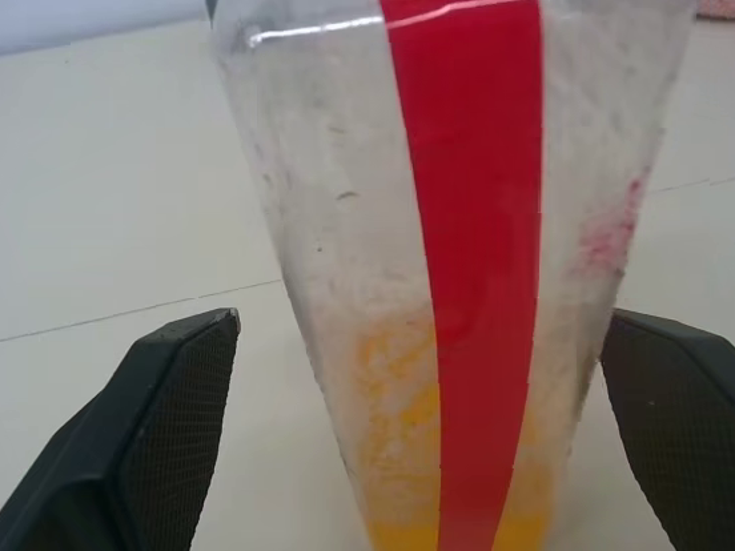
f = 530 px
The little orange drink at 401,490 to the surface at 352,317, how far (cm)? roughly 4.1 cm
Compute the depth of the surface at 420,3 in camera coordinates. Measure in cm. roughly 5.1 cm
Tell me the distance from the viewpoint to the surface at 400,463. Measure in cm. roughly 8.7 cm
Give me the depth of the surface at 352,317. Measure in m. roughly 0.069 m
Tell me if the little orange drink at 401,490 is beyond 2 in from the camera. yes
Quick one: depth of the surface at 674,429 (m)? roughly 0.073 m
